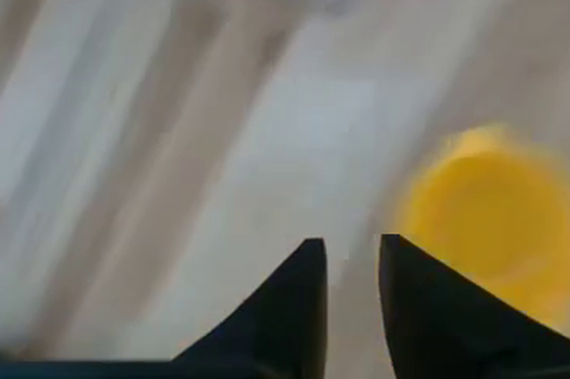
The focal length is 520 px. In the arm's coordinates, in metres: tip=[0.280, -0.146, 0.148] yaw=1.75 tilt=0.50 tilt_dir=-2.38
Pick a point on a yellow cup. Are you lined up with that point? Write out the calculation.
Yellow cup: at (497, 228)
Spot straight below the gripper: (412, 225)
Gap right in the image ~ 0.039 m
Gap up in the image ~ -0.001 m
Image right, in the arm's axes = (cos(yaw), sin(yaw)) = (cos(1.75), sin(1.75)) = (-0.178, 0.984)
Image up, in the arm's axes = (-sin(yaw), cos(yaw)) = (-0.984, -0.178)
Move = gap right * image right + gap up * image up = 0.039 * (-0.178, 0.984) + (-0.001) * (-0.984, -0.178) = (-0.006, 0.039) m
Target = tip + move = (0.280, -0.146) + (-0.006, 0.039) = (0.274, -0.107) m
Distance to move = sqrt((-0.006)**2 + 0.039**2) = 0.039 m
Lined up (within 0.02 m)? 0.039 >= 0.02, so no
